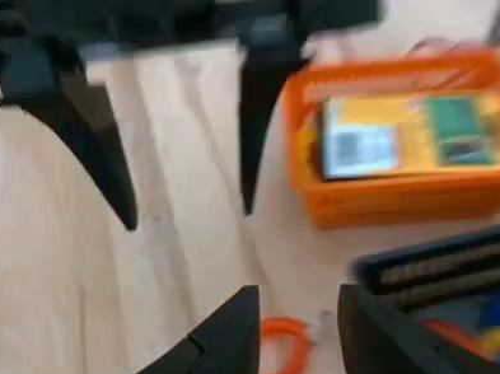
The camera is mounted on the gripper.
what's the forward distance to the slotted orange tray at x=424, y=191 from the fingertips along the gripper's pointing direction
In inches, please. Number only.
5.0
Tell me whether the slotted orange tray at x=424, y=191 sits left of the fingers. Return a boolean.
False
